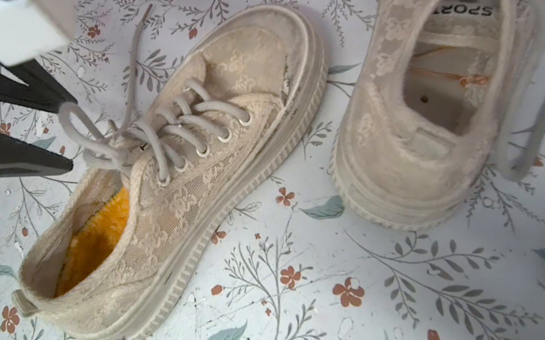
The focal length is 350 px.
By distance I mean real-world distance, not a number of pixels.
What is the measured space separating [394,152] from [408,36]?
0.066m

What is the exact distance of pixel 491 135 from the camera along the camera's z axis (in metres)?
0.189

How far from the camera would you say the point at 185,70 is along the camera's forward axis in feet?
0.776

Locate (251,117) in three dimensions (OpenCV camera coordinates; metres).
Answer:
(-0.014, -0.030, 0.215)

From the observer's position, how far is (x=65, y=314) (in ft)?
0.557

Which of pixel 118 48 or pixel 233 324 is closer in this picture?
pixel 233 324

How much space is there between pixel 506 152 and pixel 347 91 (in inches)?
3.96

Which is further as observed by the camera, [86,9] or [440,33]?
[86,9]

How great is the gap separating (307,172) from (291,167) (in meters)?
0.012

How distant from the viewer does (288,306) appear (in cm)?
23.1

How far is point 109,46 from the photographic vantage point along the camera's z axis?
31.4cm

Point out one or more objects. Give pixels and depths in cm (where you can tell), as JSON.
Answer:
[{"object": "orange insole", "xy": [94, 237], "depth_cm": 20.6}, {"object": "white tabletop", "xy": [314, 333]}, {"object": "beige lace shoe", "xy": [193, 161]}]

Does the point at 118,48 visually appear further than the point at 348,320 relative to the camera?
Yes

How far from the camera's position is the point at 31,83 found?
17.6 cm

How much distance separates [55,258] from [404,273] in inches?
8.23

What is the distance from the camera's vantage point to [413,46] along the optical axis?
19.3 centimetres

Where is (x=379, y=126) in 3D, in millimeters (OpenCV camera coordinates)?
(51, -20, 184)

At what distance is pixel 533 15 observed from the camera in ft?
0.634
